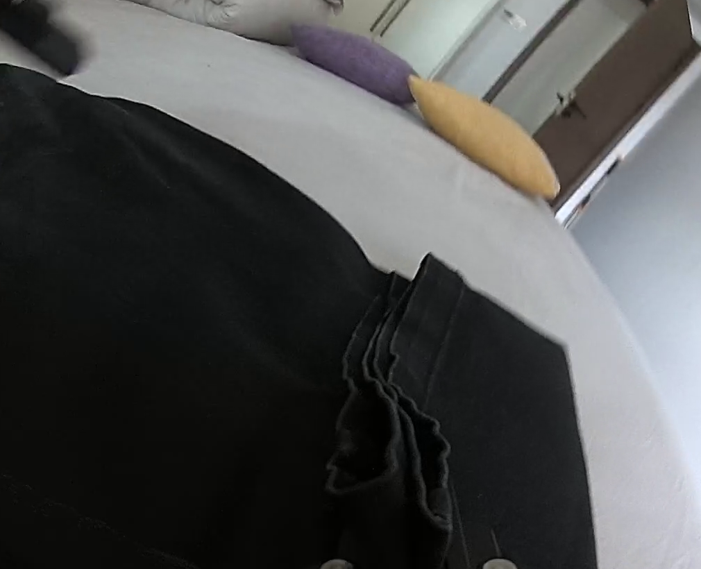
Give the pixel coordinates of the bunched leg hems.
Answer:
(398, 452)

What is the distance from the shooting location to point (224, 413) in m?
0.141

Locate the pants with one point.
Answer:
(134,348)

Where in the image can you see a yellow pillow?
(482, 133)

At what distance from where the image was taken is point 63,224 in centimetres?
18.6

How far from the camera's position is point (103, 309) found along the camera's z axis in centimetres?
15.6

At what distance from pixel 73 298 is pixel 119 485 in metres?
0.087

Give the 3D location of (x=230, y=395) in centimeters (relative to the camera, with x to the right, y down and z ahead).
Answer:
(-4.4, 3.8, 14.8)

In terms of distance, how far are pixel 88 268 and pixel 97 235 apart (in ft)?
0.086

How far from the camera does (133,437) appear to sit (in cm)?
12.0

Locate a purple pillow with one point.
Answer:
(353, 60)

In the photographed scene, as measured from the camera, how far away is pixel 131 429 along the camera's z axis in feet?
0.400

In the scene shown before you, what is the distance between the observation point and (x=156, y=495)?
0.108 metres

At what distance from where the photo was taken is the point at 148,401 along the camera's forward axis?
13.2 centimetres

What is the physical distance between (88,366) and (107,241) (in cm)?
7.9

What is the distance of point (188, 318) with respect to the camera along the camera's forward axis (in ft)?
0.554

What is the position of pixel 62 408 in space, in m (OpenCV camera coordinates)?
(-0.099, 0.034, 0.116)

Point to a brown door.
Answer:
(620, 64)
